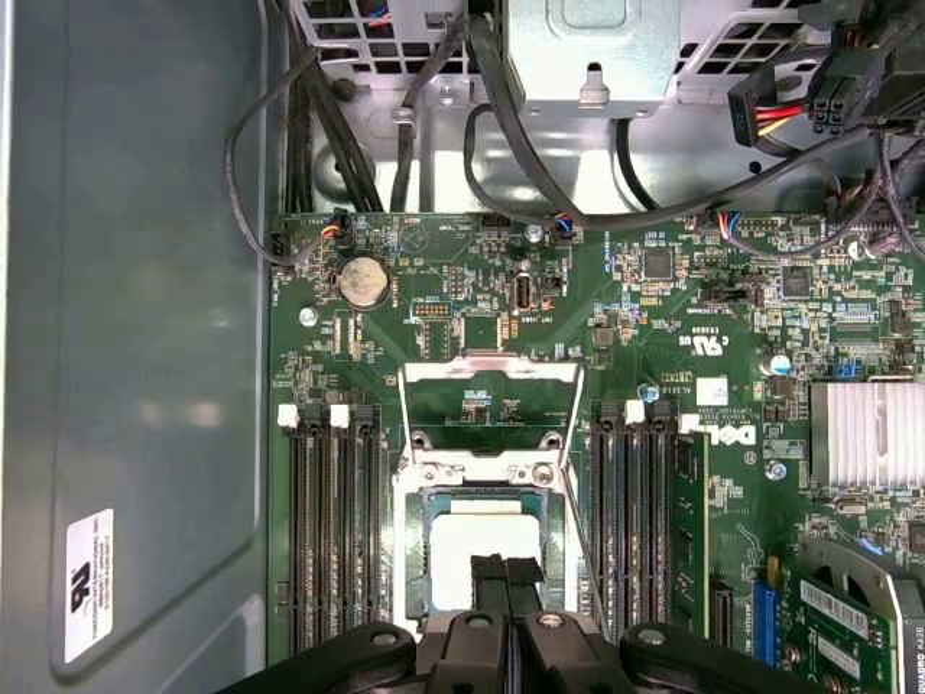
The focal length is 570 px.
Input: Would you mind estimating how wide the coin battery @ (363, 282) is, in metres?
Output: ~0.021 m.
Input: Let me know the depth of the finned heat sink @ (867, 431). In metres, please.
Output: ~0.227 m.
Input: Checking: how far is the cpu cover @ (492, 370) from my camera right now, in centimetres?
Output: ~23.6 cm.
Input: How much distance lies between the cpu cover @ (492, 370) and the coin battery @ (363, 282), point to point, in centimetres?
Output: ~6.4 cm.
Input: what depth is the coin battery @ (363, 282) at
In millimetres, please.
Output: ~235 mm.
